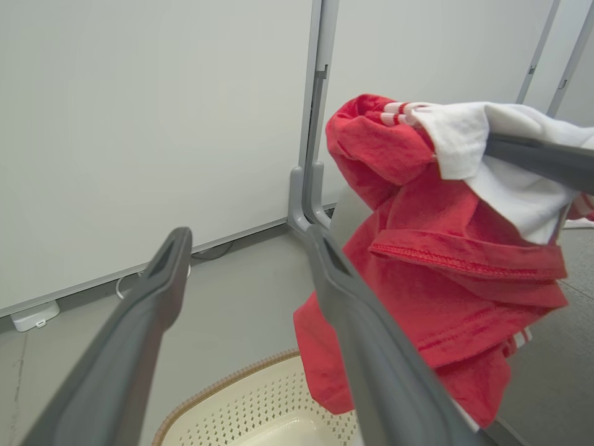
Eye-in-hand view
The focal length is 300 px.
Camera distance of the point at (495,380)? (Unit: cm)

18.7 centimetres

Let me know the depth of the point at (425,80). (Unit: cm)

98.4 centimetres

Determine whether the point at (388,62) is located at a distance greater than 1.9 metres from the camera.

no

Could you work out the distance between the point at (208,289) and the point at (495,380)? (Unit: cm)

67.6 centimetres

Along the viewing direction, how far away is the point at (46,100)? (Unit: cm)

44.6 centimetres

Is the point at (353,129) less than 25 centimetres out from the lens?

yes

